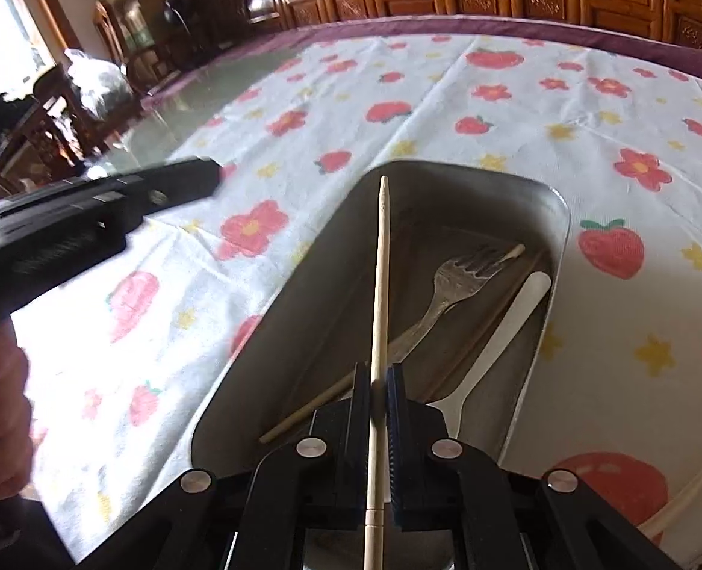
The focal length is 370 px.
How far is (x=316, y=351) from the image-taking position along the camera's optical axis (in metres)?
0.214

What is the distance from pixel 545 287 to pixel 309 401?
0.146 m

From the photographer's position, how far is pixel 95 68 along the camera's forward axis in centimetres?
127.3

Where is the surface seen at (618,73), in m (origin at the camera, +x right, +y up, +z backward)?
(0.340, 0.278, -0.328)

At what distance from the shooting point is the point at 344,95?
424 millimetres

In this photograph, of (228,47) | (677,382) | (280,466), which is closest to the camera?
(280,466)

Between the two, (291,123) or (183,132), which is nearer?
(291,123)

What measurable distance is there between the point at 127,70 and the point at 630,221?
178.5 centimetres

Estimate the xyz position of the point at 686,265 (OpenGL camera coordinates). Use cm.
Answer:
(22.2, 1.3, -17.1)

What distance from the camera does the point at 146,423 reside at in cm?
21.9

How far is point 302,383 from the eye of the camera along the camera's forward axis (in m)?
0.205

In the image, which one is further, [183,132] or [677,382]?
[183,132]

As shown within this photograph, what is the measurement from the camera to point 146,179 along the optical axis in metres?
0.122

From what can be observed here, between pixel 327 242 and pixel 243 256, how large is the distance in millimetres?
114

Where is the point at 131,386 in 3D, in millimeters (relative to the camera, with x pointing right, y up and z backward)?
(-170, -77, -242)

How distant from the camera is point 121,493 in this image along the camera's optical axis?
0.622 ft

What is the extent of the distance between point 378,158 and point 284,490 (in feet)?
0.973

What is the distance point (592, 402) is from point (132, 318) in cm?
34.4

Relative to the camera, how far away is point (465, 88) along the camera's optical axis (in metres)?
0.363

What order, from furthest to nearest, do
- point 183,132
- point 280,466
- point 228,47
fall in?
1. point 228,47
2. point 183,132
3. point 280,466

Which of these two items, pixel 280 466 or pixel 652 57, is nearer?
pixel 280 466

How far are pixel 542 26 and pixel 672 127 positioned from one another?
2.527ft

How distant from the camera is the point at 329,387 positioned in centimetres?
20.0
